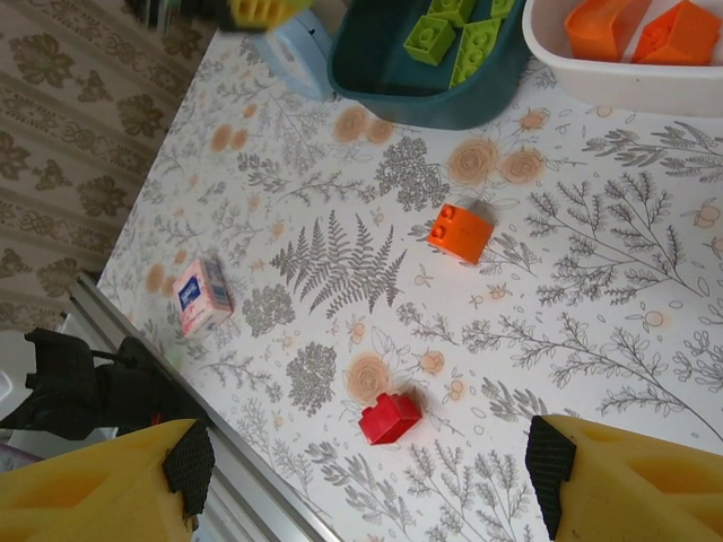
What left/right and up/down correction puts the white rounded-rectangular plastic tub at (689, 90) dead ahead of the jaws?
Right: 0.180 metres, up: 0.060 metres.

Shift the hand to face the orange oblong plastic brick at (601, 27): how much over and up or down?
Right: 0.157 metres, up: 0.096 metres.

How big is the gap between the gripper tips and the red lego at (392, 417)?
~0.218 metres.

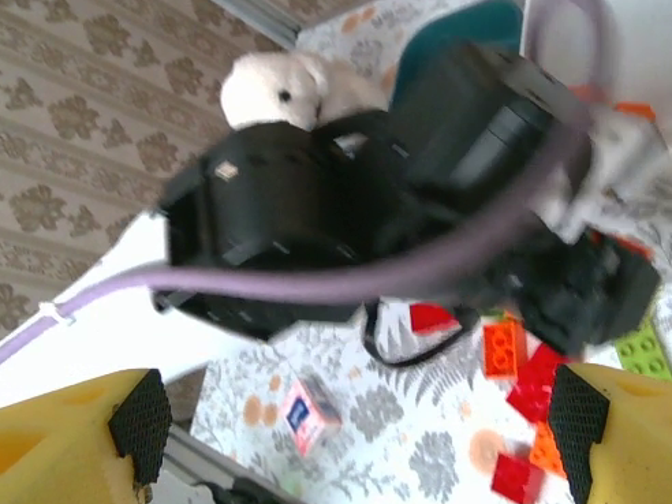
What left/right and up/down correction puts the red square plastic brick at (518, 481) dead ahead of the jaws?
Right: 0.131 metres, down: 0.316 metres.

